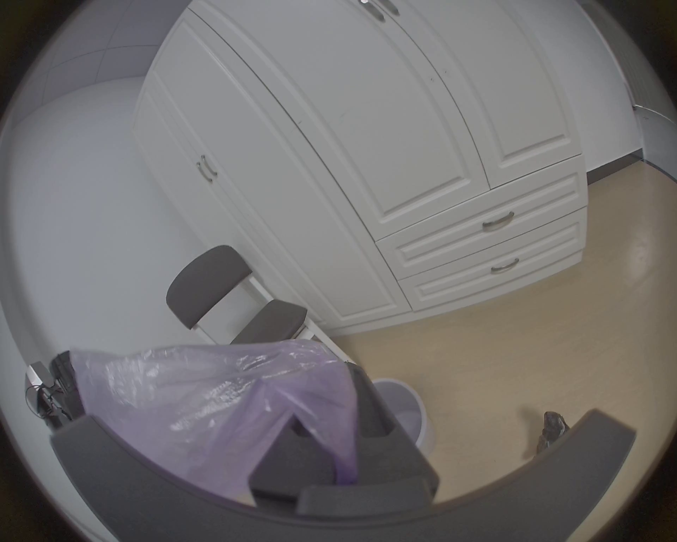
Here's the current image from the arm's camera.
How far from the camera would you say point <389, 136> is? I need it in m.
0.41 metres

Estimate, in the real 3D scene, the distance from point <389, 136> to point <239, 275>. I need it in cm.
77 centimetres

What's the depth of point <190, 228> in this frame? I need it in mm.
847 millimetres

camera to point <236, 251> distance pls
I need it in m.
0.77 metres

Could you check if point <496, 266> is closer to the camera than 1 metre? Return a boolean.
true

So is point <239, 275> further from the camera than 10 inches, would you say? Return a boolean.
true

